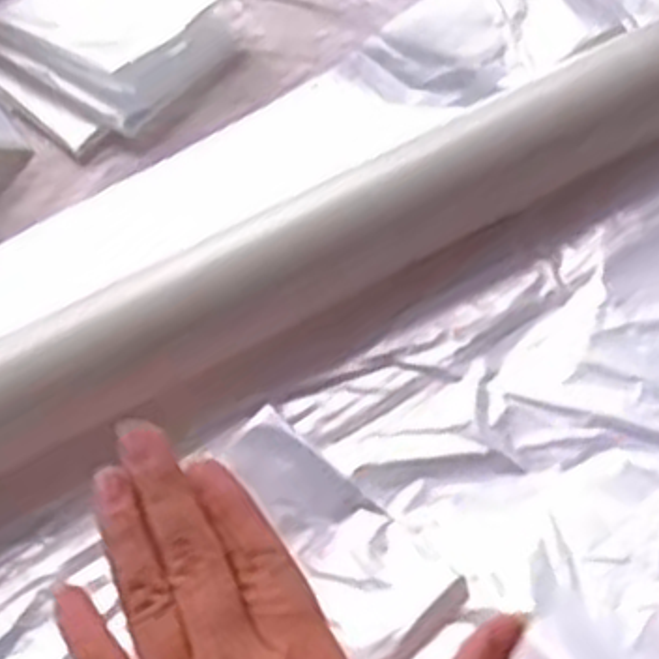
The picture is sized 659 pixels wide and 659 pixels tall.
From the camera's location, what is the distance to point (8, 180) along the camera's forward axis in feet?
1.629

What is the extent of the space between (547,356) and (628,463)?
0.046 metres

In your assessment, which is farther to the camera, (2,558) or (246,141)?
(246,141)

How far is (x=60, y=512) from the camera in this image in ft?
1.339

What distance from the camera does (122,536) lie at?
1.208 ft

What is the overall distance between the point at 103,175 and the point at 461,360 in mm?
163

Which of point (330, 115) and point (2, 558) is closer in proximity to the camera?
point (2, 558)

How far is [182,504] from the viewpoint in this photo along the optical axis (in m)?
0.370

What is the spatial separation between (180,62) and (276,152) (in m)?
0.055

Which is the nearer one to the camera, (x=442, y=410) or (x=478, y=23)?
(x=442, y=410)

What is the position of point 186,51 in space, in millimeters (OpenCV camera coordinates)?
(-55, -107, 497)

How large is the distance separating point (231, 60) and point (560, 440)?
0.211m

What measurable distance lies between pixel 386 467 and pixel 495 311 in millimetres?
67

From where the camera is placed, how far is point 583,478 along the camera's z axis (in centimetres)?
39.6

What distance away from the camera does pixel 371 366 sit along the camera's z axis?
1.392 ft

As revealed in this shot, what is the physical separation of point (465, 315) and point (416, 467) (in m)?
0.058

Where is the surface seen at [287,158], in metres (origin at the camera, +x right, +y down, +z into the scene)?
(-0.015, -0.063, 0.477)

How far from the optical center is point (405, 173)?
458 mm

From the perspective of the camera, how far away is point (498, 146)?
17.94 inches

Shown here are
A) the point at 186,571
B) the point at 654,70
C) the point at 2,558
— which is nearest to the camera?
the point at 186,571

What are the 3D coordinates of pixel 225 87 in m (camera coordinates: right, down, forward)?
(-0.041, -0.096, 0.510)

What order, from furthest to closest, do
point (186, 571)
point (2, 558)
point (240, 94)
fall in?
point (240, 94), point (2, 558), point (186, 571)

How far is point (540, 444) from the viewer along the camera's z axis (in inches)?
15.94
